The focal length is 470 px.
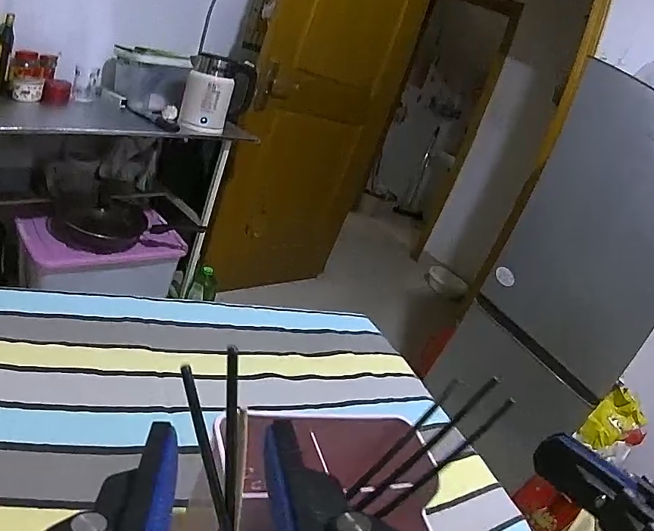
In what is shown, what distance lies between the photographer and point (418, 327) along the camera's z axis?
2.421 metres

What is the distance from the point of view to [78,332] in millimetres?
450

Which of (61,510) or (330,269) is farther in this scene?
(330,269)

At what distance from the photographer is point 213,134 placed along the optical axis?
4.336ft

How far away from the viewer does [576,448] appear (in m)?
0.170

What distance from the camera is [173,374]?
45.4 centimetres

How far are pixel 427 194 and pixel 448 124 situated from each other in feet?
2.305

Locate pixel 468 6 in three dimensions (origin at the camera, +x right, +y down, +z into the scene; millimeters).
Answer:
(1155, -1925, 3004)

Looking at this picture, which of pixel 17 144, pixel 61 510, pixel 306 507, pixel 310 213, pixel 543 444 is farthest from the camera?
pixel 310 213

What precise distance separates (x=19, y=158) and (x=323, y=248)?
1.493m

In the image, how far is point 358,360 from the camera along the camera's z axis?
24.50 inches

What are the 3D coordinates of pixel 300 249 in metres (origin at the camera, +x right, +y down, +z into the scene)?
(-0.125, -0.076, 2.194)

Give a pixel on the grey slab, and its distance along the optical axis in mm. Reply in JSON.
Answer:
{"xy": [611, 227], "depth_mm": 1031}

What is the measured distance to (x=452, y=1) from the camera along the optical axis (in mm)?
3094

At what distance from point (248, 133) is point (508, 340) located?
101.9 centimetres

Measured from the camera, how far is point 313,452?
292 millimetres

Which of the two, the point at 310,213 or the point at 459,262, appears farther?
the point at 459,262

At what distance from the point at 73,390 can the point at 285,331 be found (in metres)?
0.308
